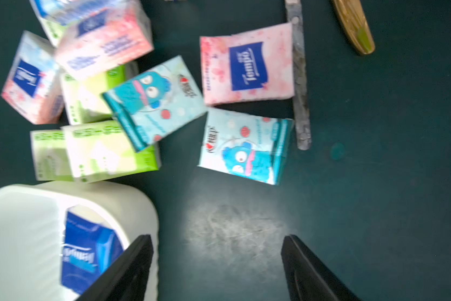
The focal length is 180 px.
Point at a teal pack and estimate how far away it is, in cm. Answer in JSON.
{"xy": [245, 146], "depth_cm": 15.5}
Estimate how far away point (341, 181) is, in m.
0.17
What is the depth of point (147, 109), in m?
0.15
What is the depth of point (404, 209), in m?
0.17
